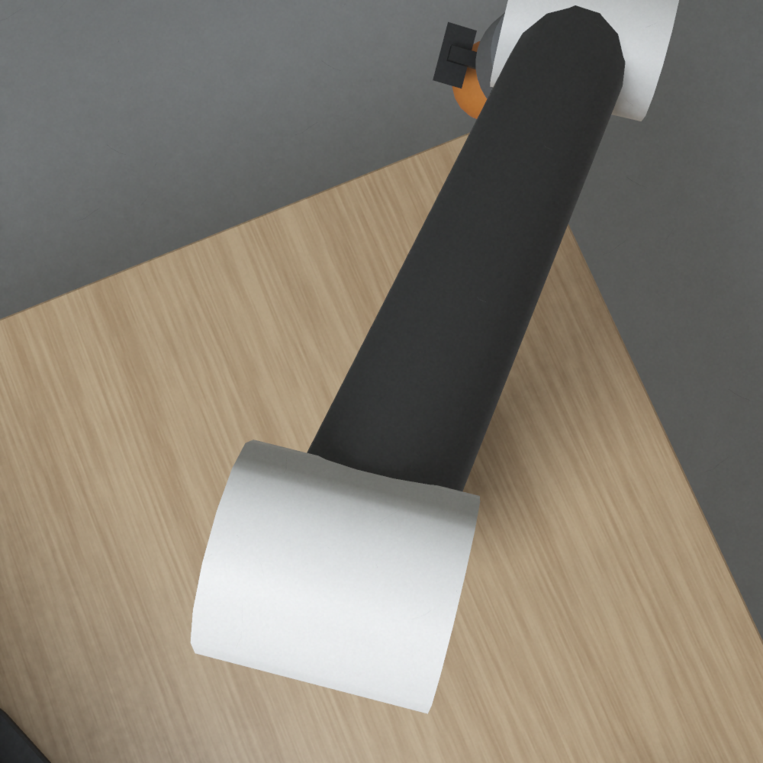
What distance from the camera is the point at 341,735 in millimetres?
990

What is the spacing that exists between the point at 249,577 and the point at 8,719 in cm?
61.6

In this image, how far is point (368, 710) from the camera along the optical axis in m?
0.99

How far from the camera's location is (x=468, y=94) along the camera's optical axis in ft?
3.08

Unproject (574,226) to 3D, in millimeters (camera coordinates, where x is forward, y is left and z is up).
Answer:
(1947, -287, 231)

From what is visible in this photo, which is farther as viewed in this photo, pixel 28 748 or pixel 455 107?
pixel 455 107

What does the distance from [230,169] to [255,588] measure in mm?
1580

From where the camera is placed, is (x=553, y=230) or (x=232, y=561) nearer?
(x=232, y=561)

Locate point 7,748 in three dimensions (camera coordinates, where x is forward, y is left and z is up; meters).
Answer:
(0.981, 0.280, -0.274)

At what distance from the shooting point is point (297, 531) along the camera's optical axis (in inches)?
17.77

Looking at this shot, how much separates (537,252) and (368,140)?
4.677 feet

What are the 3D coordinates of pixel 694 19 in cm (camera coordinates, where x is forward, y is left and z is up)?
(201.2, -48.1, 55.6)

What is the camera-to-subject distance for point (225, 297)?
106.0 centimetres

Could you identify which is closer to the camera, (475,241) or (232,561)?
(232,561)

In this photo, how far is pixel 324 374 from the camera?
1046mm

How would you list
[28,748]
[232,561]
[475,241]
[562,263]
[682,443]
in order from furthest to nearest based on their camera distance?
[682,443] → [562,263] → [28,748] → [475,241] → [232,561]

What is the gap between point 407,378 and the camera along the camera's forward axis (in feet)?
1.69

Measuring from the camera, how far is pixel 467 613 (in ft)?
3.31

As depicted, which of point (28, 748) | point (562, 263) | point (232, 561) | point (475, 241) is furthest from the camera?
point (562, 263)

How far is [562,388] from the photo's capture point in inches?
41.02

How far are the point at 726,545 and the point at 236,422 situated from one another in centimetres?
103.0

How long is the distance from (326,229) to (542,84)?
1.445 ft

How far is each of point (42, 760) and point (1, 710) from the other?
1.94 inches
